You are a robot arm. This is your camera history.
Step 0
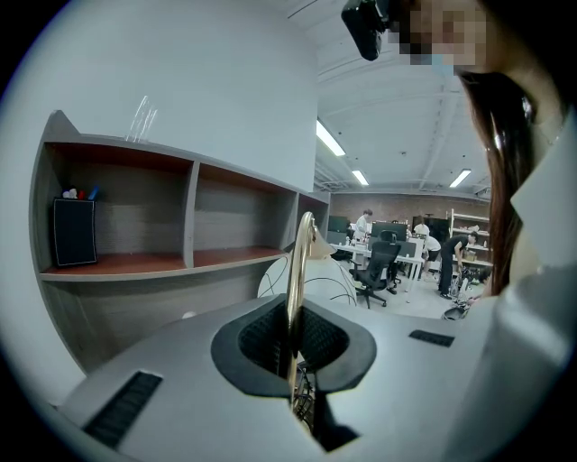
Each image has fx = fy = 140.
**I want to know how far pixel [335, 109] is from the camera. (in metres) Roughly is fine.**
1.5 m.

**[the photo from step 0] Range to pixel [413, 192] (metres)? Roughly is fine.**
3.4 m.

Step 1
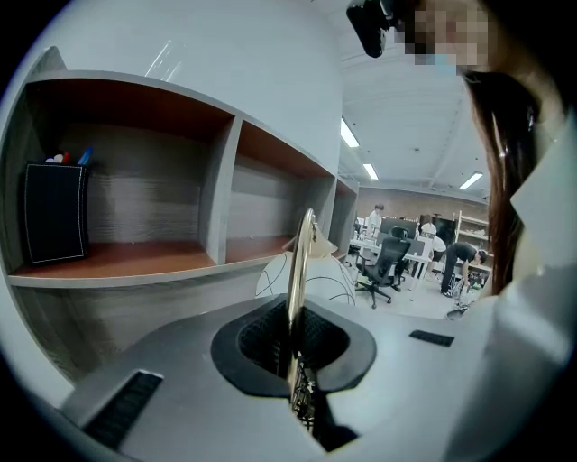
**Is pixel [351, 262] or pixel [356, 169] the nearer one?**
Pixel [351, 262].

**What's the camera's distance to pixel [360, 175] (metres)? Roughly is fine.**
3.9 m.

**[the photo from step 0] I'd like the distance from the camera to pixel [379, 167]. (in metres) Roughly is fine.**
3.0 m.

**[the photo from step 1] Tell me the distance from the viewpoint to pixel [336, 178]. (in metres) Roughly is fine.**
0.4 m.

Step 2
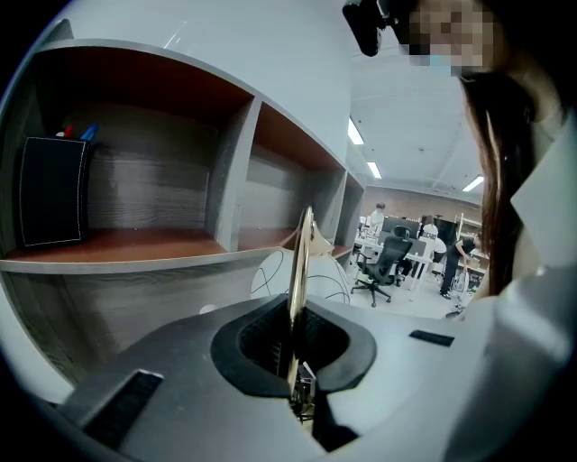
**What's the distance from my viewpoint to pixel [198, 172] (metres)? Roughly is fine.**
0.2 m.

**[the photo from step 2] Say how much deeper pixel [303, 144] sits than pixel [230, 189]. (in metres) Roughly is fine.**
0.1 m.

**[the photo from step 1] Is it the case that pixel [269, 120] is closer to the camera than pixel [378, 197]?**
Yes.

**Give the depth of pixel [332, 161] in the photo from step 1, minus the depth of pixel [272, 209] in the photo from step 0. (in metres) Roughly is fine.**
0.1 m.

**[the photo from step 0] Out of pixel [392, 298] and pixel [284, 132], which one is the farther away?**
Pixel [392, 298].

